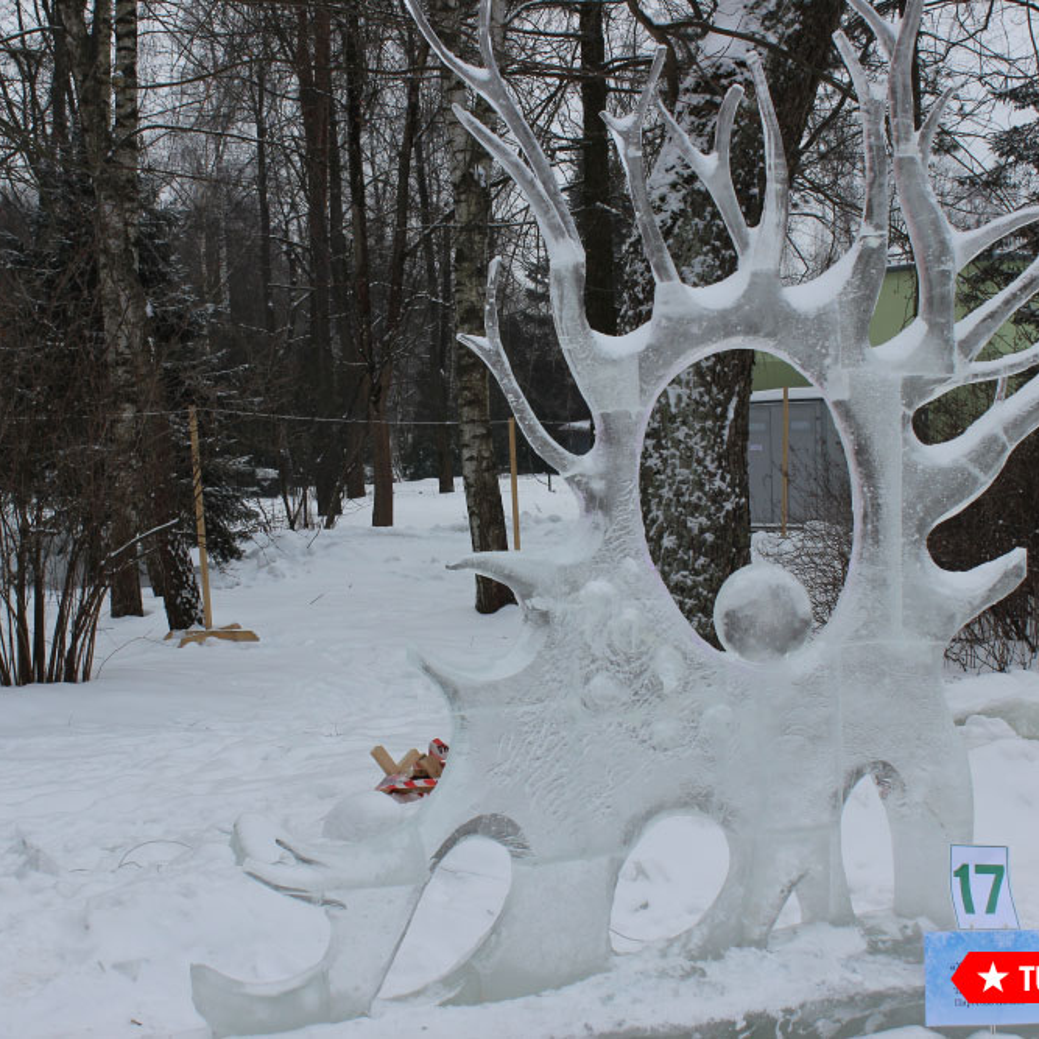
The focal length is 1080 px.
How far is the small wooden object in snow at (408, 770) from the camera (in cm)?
484.8
